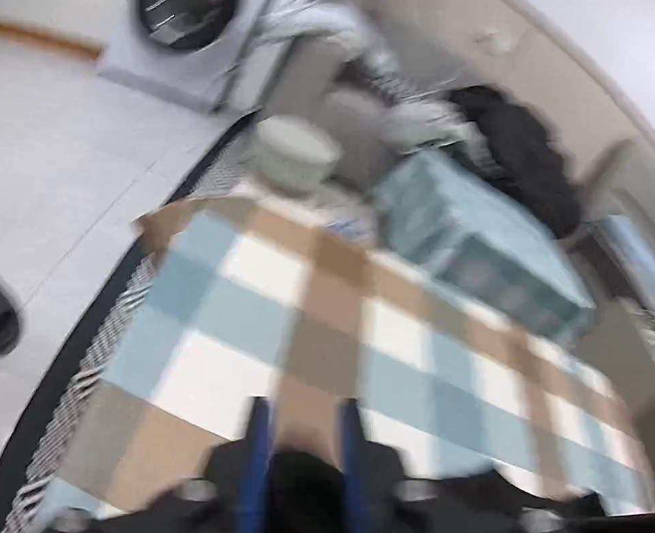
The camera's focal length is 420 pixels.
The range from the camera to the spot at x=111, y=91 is 176.5 cm.
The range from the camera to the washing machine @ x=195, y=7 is 172.2 cm.
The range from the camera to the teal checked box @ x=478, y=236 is 111.5 cm.
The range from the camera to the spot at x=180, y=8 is 173.1 cm.
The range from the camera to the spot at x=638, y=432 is 72.3 cm.
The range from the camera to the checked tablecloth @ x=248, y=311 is 33.0 cm.
